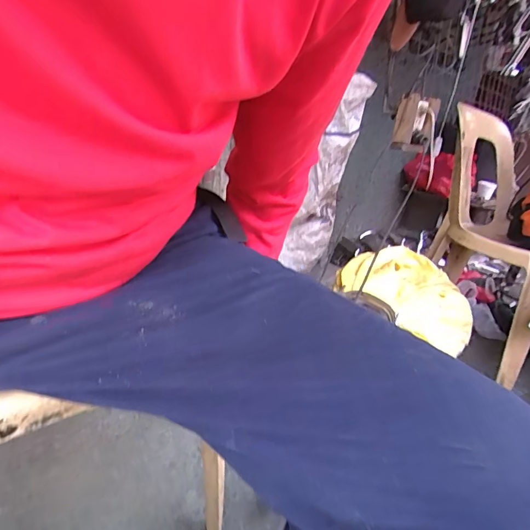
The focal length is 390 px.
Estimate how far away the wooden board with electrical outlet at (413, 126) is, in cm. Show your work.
Edges: (420, 94), (404, 151)
True size ≈ 17.0 cm
Size in pixels = √((420 - 404)² + (151 - 94)²) = 59 px
Depth = focal length · true size / size in pixels = 390 · 17.0 / 59 = 112.4 cm
